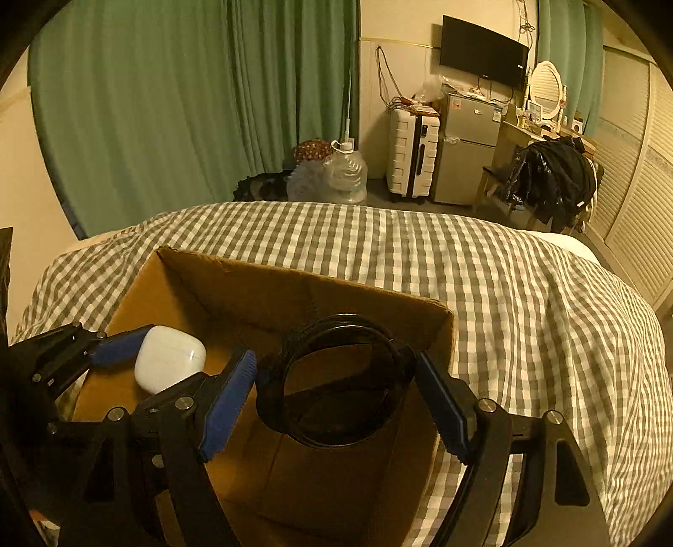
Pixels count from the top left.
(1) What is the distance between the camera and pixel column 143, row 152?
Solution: 77.0 centimetres
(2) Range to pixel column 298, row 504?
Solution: 15.2 centimetres
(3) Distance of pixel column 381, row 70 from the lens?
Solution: 136.4 centimetres
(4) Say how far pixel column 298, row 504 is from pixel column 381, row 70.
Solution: 210.5 centimetres
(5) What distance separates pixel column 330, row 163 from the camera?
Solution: 133.1 centimetres
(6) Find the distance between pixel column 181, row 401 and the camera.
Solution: 6.7 centimetres
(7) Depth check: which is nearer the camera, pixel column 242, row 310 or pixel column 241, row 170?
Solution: pixel column 242, row 310
